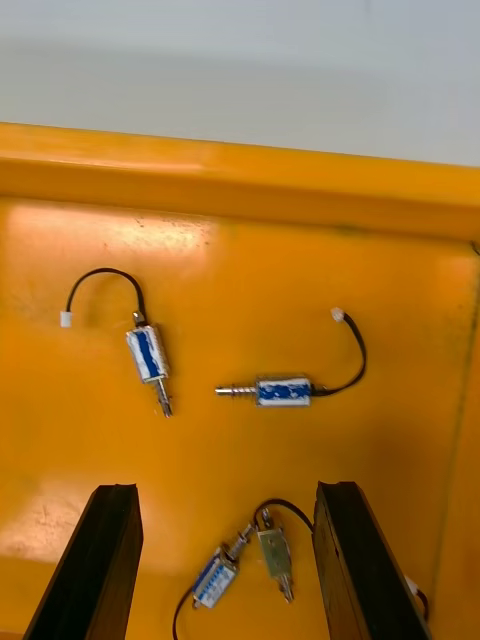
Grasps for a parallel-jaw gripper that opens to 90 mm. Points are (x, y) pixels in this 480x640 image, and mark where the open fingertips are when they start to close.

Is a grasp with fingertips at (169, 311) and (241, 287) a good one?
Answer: No

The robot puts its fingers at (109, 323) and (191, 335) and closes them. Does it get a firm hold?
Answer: Yes

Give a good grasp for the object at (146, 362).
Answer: [[114, 350], [177, 322]]

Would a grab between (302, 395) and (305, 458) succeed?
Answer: No

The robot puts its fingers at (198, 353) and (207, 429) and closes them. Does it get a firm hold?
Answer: No

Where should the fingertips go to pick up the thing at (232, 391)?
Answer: [[274, 355], [275, 419]]

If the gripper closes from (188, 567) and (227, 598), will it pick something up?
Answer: Yes

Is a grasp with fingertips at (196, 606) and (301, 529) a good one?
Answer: Yes

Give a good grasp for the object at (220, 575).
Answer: [[192, 607], [300, 521]]

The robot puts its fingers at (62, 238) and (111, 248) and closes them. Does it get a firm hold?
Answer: No

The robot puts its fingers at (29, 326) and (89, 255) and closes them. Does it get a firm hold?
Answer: No

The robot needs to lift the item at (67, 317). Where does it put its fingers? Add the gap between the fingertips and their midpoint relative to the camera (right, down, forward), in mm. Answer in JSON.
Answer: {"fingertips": [[55, 294], [102, 301]], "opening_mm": 28, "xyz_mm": [-86, -7, 224]}

